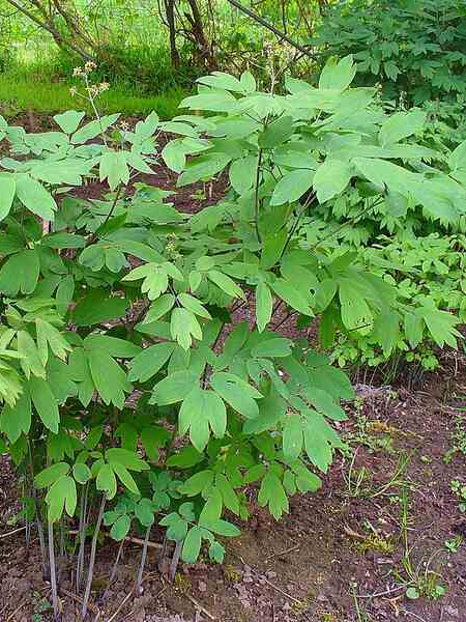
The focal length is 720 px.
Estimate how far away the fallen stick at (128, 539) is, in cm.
228.1
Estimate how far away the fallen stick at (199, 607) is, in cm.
221.5
